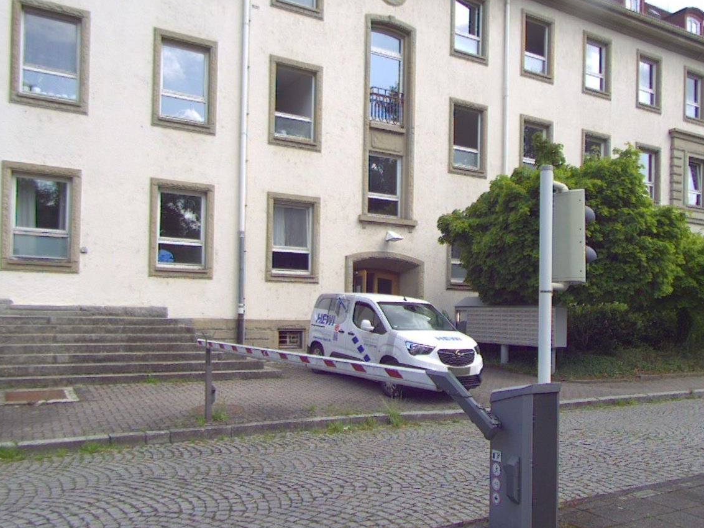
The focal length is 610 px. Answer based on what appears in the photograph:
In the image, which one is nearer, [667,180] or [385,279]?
[385,279]

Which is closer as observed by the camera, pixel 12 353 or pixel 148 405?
pixel 148 405

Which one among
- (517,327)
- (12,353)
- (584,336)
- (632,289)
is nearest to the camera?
(12,353)

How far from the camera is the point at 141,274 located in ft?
47.8

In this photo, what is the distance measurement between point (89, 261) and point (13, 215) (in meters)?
1.91

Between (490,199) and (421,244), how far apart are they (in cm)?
367

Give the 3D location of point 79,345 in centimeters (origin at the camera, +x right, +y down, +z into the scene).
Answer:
(-507, 146, 1137)

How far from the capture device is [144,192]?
14.7 m

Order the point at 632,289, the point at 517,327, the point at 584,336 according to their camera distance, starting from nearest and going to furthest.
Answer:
the point at 632,289 → the point at 517,327 → the point at 584,336

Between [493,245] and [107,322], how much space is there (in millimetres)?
8478

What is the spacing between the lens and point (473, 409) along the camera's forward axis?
10235mm

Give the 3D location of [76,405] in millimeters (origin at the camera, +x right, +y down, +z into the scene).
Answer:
(-3947, 1956, 8713)

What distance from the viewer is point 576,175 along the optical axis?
14.0m

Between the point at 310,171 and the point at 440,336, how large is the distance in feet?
25.1

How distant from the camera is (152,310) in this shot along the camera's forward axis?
14.6 meters

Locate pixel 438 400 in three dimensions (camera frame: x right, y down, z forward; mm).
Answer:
(1480, 2253, 10346)

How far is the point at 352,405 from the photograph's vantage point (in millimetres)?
9453

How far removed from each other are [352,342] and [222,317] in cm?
485

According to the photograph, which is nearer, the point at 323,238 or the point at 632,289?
the point at 632,289

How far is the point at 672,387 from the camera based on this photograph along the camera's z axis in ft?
42.6

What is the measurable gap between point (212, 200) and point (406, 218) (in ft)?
19.0

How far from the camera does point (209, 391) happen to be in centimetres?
1008

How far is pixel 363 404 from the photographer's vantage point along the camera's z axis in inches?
380
